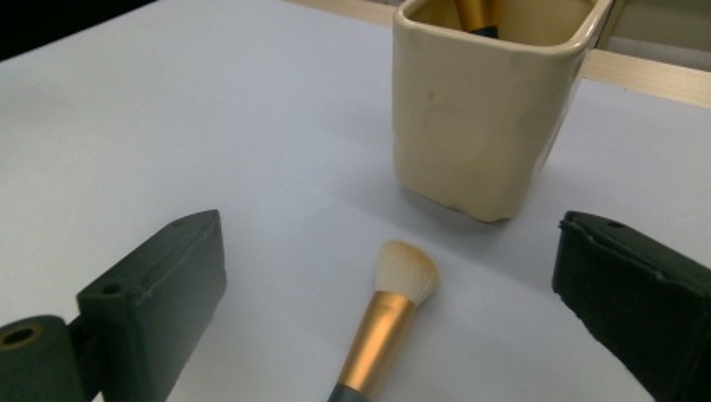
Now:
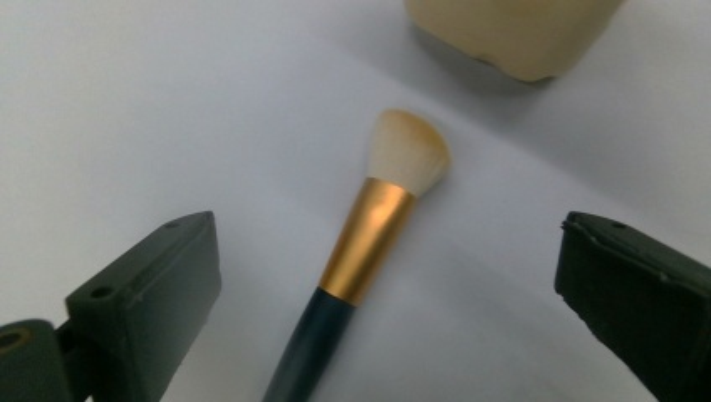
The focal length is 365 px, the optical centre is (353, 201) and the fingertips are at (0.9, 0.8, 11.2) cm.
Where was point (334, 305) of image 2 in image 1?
[353, 399]
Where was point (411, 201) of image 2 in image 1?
[412, 308]
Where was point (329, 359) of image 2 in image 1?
out of view
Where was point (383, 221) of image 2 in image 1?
[391, 323]
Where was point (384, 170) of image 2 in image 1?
[389, 284]
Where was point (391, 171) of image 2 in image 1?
[394, 285]
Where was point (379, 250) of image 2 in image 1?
[390, 346]
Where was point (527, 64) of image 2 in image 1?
[487, 206]
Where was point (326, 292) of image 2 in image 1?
[346, 386]
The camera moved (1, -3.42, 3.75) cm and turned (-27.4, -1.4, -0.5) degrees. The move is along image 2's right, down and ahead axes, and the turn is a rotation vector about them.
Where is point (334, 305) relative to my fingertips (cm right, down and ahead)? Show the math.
Same point in image 1: (353, 399)
Lens distortion: small
Without the rotation = (353, 399) rotated by (27.4, 1.4, 0.5) degrees = (361, 208)
Shift in y = 208 - 305 = -97 px
Pixels from centre = 208 - 201 = 7 px
Depth = (focal length × move down - pixels from centre × move ahead) / shift = (365 × (-3.42) - 7 × 3.75) / (-97) = (-1248.3 - 26.25) / (-97) = -1274.55 / (-97) = 13.1 cm
Right of the camera = (x - centre x) × depth / focal length = (334 - 353) × 13.1 / 365 = -0.7 cm
Down from the camera = (y - centre y) × depth / focal length = (305 - 201) × 13.1 / 365 = 3.7 cm
Offset = (right, down, depth) - fingertips = (-0.7, 3.7, 13.1) - (0.9, 0.8, 11.2) = (-1.6, 2.9, 1.9) cm
Between the fingers? no
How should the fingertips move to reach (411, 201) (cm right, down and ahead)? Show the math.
Same point in image 1: (412, 308)
Lens distortion: small
Without the rotation = (412, 308) rotated by (27.4, 1.4, 0.5) degrees = (420, 130)
Shift in y = 130 - 201 = -71 px
Pixels from centre = 130 - 201 = -71 px
Depth = (focal length × move down - pixels from centre × move ahead) / shift = (365 × (-3.42) - (-71) × 3.75) / (-71) = (-1248.3 - (-266.25)) / (-71) = -982.05 / (-71) = 13.8 cm
Right of the camera = (x - centre x) × depth / focal length = (411 - 353) × 13.8 / 365 = 2.2 cm
Down from the camera = (y - centre y) × depth / focal length = (201 - 201) × 13.8 / 365 = 0.0 cm
Offset = (right, down, depth) - fingertips = (2.2, 0.0, 13.8) - (0.9, 0.8, 11.2) = (1.3, -0.8, 2.6) cm
Between the fingers? no
